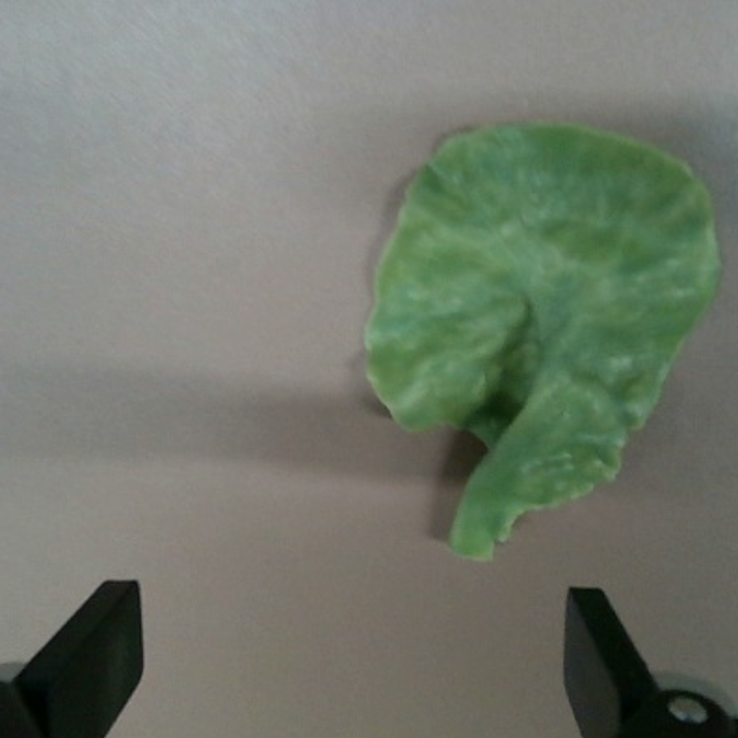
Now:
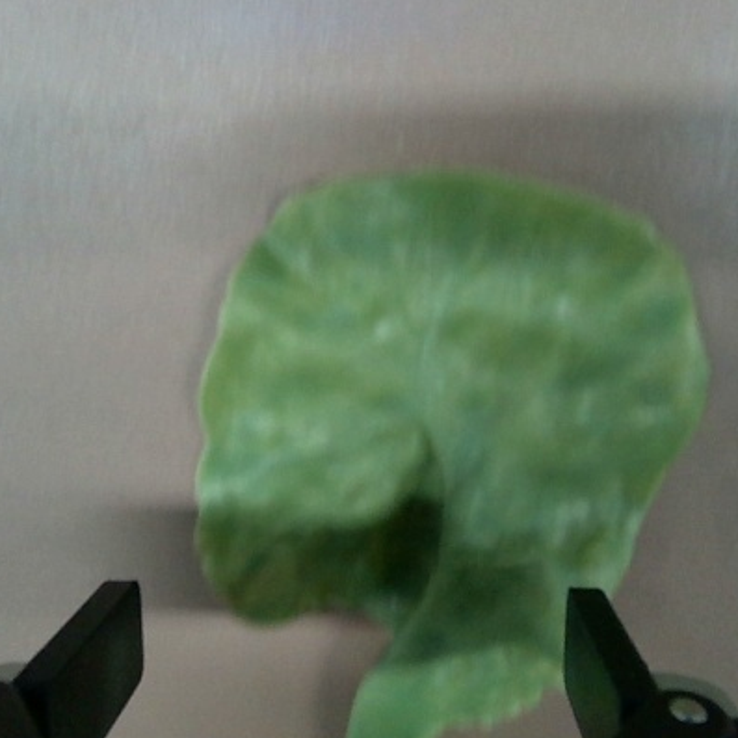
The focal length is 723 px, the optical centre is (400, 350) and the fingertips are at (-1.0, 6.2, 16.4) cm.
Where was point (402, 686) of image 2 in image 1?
[497, 479]
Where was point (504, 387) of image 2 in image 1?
[583, 271]
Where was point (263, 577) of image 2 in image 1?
[410, 396]
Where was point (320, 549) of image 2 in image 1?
[449, 379]
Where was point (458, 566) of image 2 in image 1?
[542, 394]
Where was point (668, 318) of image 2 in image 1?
[695, 227]
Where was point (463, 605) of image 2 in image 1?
[544, 421]
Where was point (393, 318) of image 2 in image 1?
[513, 222]
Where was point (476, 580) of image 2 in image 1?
[554, 404]
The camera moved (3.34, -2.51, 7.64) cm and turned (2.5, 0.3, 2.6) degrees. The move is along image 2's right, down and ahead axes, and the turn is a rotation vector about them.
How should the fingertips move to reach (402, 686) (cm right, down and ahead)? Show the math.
Match in image 1: (497, 479)
Lens distortion: small
With the camera's turn undone = (497, 479) rotated by (-2.5, -0.3, -2.6) degrees = (500, 507)
Disparity in y = 507 - 686 = -179 px
Pixels from centre = 507 - 350 = 157 px
Depth = (focal length * move down - pixels from centre * move ahead) / disparity = (723 * (-2.51) - 157 * 7.64) / (-179) = (-1814.73 - 1199.48) / (-179) = -3014.21 / (-179) = 16.8 cm
Right of the camera = (x - centre x) * depth / focal length = (402 - 400) * 16.8 / 723 = 0.0 cm
Down from the camera = (y - centre y) * depth / focal length = (686 - 350) * 16.8 / 723 = 7.8 cm
Offset = (right, down, depth) - fingertips = (0.0, 7.8, 16.8) - (-1.0, 6.2, 16.4) = (1.0, 1.6, 0.4) cm
Between the fingers? maybe
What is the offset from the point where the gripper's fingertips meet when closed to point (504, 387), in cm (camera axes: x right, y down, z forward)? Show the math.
Match in image 1: (583, 271)
Lens distortion: small
With the camera's turn undone = (583, 271) rotated by (-2.5, -0.3, -2.6) degrees = (575, 295)
Disparity in y = 295 - 387 = -92 px
Pixels from centre = 295 - 350 = -55 px
Depth = (focal length * move down - pixels from centre * move ahead) / disparity = (723 * (-2.51) - (-55) * 7.64) / (-92) = (-1814.73 - (-420.2)) / (-92) = -1394.53 / (-92) = 15.2 cm
Right of the camera = (x - centre x) * depth / focal length = (504 - 400) * 15.2 / 723 = 2.2 cm
Down from the camera = (y - centre y) * depth / focal length = (387 - 350) * 15.2 / 723 = 0.8 cm
Offset = (right, down, depth) - fingertips = (2.2, 0.8, 15.2) - (-1.0, 6.2, 16.4) = (3.2, -5.4, -1.2) cm
Between the fingers? no
